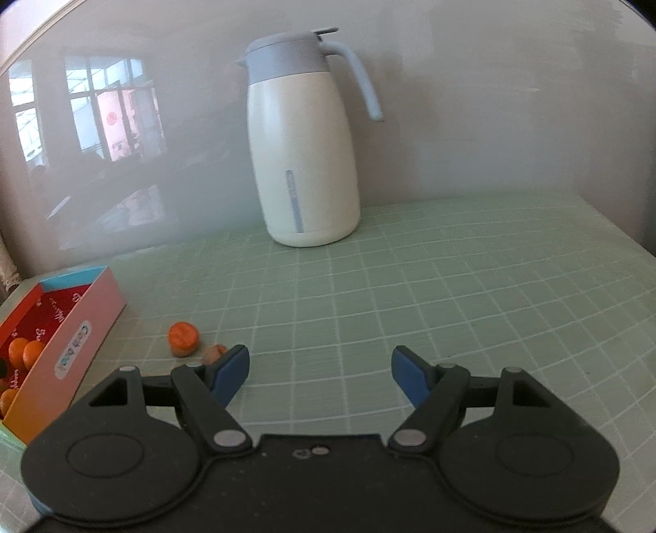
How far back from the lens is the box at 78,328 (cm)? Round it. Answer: From where the picture was taken, the box at 78,328 is about 24 cm away.
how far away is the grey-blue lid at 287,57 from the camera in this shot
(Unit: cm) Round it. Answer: The grey-blue lid at 287,57 has a depth from the camera of 27 cm.
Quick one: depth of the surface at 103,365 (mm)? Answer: The camera is separated from the surface at 103,365 by 252 mm.
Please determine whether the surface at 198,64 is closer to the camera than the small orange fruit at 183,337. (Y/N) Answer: N
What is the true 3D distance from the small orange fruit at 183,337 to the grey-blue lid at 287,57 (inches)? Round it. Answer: The estimated distance from the grey-blue lid at 287,57 to the small orange fruit at 183,337 is 12 in.
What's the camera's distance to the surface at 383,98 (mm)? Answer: The distance from the camera to the surface at 383,98 is 398 mm.
